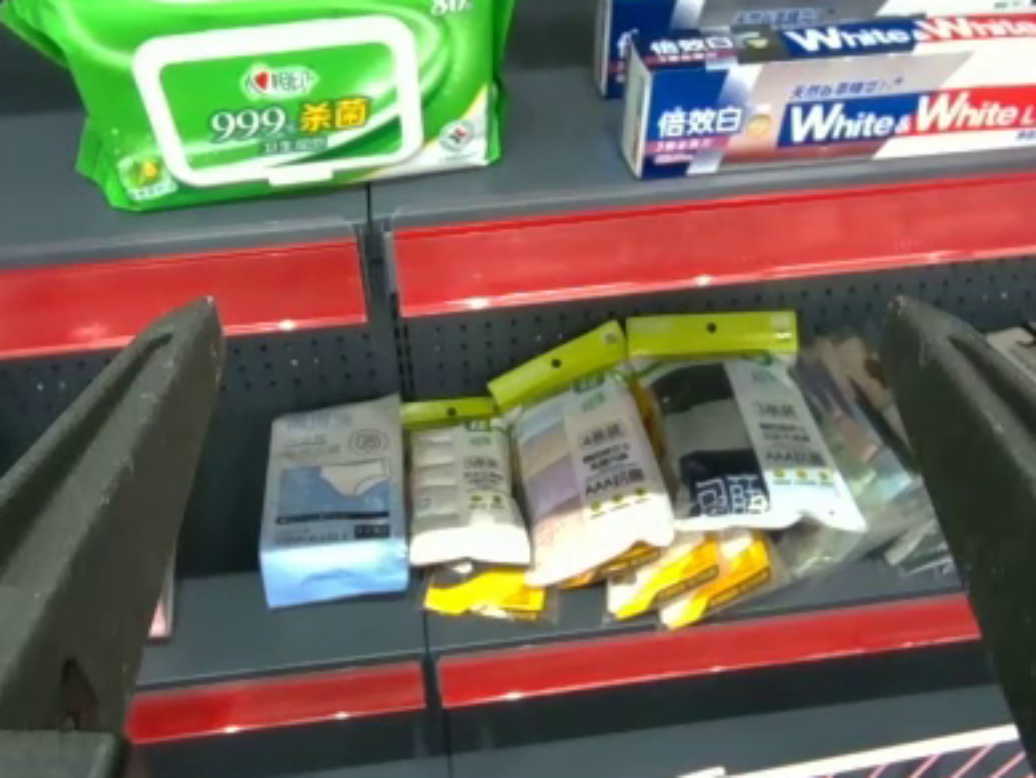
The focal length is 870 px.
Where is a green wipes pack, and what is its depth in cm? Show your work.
Position in the image: (278, 54)
Opposite edges: (77, 84), (504, 40)
Span in pixels = √((504 − 77)² + (84 − 40)²) = 429 px
Actual span ≈ 18.7 cm
Depth = focal length × actual span ÷ span in pixels = 870 × 18.7 ÷ 429 = 37.9 cm
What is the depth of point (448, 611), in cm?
76.6
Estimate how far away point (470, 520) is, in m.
0.784
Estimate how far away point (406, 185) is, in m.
0.438
